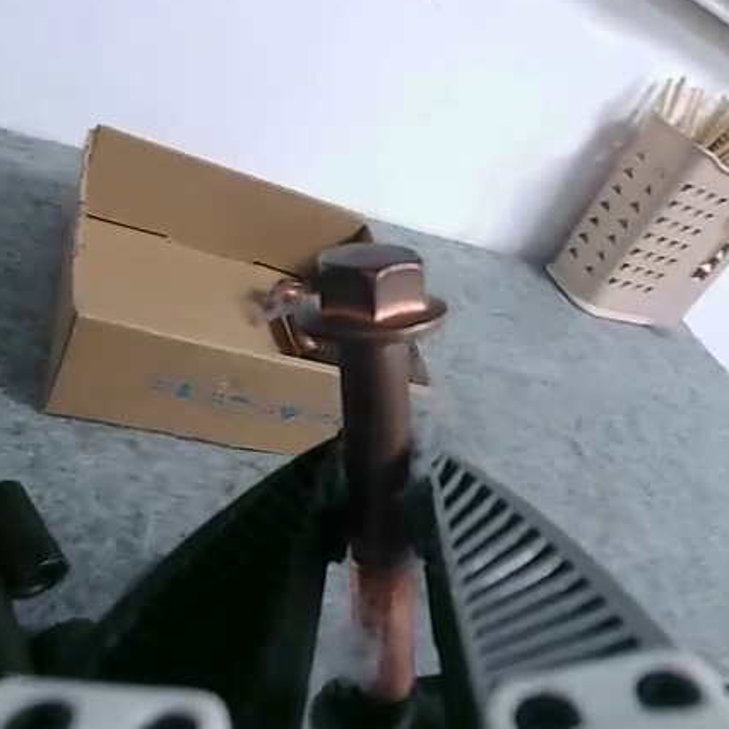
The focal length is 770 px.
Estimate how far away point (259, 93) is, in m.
0.46
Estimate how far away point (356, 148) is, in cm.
50.8
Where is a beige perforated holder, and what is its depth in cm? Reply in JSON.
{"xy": [671, 216], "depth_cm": 55.0}
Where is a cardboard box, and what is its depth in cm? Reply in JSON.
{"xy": [166, 346], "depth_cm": 27.6}
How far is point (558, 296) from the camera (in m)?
0.63
